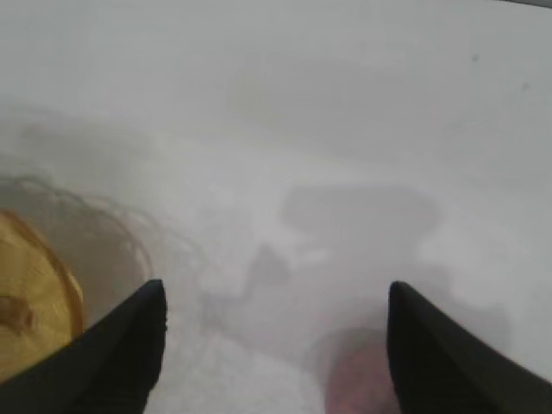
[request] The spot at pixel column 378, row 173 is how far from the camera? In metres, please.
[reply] It's about 0.293 m away.
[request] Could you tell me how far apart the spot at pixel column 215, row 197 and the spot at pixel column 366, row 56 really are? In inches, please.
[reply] I get 5.7 in.
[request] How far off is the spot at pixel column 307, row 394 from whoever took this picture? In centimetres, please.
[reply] Close to 27.5 cm.
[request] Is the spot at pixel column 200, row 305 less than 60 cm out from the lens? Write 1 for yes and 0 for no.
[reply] 1
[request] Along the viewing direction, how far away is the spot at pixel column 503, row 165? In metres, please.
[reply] Looks like 0.279 m.
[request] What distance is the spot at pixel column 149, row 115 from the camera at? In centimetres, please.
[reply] Approximately 33.3 cm.
